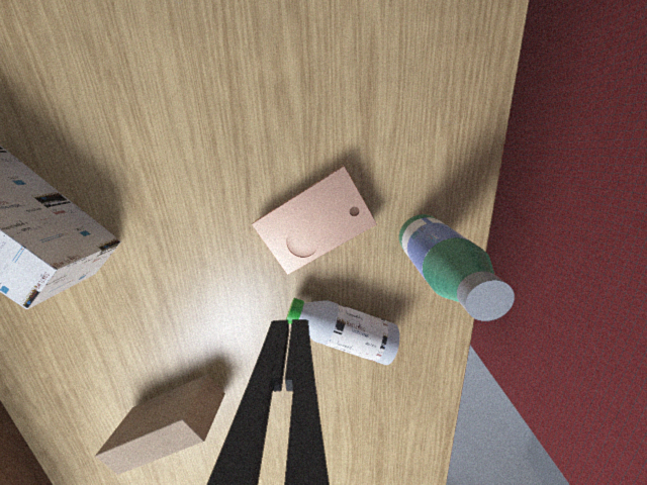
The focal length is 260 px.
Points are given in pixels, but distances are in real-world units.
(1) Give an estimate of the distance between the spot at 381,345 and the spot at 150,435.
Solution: 0.31 m
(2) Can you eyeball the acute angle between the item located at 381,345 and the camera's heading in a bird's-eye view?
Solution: 74 degrees
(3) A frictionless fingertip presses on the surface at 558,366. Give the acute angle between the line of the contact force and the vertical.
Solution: 90 degrees
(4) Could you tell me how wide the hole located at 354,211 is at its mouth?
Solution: 0.01 m
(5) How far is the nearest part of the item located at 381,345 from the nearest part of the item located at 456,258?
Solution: 0.08 m
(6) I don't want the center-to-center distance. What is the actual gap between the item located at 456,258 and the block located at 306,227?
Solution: 0.03 m
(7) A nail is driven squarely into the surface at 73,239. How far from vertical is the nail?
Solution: 90 degrees
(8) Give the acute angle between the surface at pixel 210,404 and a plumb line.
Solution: 0 degrees
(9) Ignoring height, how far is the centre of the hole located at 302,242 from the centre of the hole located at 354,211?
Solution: 0.07 m
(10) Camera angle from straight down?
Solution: 20 degrees
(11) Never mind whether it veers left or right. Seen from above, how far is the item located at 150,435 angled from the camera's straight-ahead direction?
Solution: 56 degrees
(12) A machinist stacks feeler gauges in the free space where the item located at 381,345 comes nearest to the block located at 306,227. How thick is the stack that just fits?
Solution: 0.03 m
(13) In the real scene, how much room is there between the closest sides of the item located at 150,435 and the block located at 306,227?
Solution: 0.21 m
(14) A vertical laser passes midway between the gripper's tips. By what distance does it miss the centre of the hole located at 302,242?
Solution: 0.04 m
